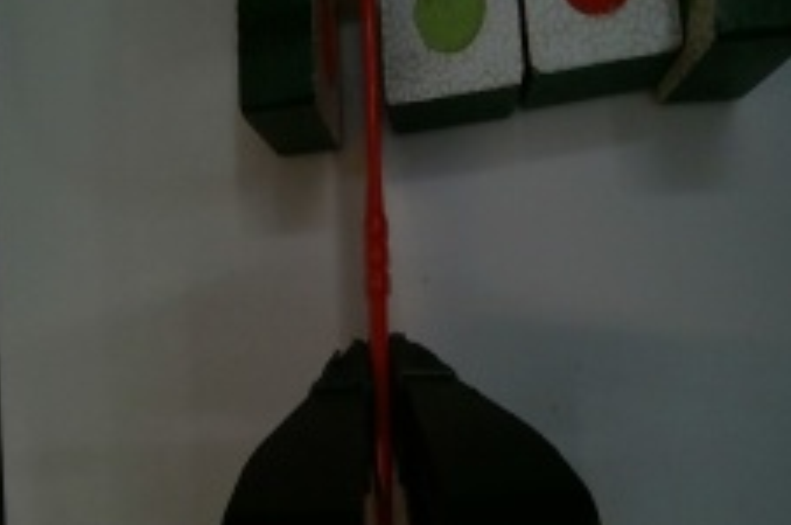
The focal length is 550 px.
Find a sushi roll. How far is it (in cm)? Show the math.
Position in the image: (488, 8)
Edges: (384, 29), (520, 18)
Span in pixels = sqrt((520 - 384)^2 + (29 - 18)^2) = 136 px
Real span: about 3.4 cm
Distance from the camera = focal length * real span / span in pixels = 550 * 3.4 / 136 = 13.8 cm
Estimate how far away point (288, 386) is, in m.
0.169
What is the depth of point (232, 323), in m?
0.173
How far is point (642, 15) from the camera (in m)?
0.132
